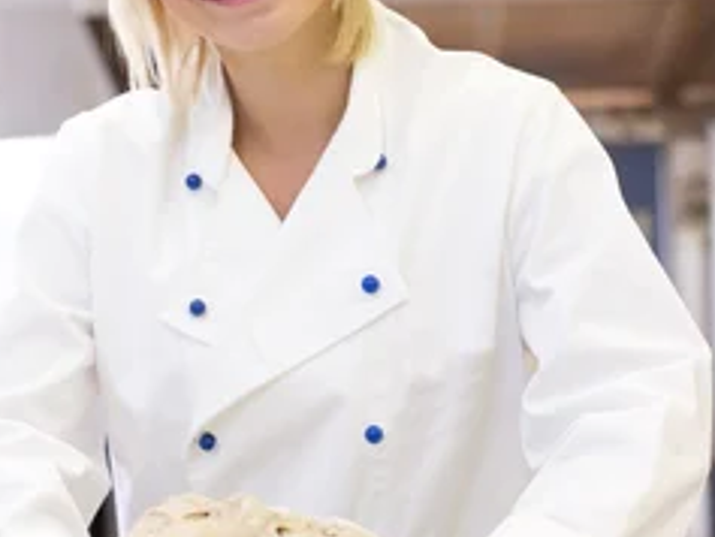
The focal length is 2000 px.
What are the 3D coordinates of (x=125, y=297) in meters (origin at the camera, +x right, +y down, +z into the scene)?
(-0.22, 0.03, 1.89)

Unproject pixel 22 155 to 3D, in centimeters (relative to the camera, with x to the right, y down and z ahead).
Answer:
(-100, -34, 595)

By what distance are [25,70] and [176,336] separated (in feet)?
13.8

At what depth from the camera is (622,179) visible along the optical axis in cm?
624

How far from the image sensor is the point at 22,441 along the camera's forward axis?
1794mm

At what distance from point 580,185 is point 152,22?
46cm

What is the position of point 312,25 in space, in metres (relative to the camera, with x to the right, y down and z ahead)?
(-0.04, -0.24, 1.95)

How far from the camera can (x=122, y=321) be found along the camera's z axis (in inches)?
74.5

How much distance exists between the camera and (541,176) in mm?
1851

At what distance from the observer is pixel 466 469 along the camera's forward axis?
1879mm

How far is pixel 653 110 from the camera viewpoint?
20.4 ft

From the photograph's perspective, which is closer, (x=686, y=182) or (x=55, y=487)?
(x=55, y=487)

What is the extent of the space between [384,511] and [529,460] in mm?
147

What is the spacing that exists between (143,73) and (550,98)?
42cm

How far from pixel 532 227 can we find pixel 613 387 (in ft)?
0.67

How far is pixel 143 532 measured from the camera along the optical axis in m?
1.53

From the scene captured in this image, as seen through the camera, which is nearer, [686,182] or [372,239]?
[372,239]

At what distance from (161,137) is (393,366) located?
0.33m

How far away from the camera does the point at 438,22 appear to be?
17.6 feet

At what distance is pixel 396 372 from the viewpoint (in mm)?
1843
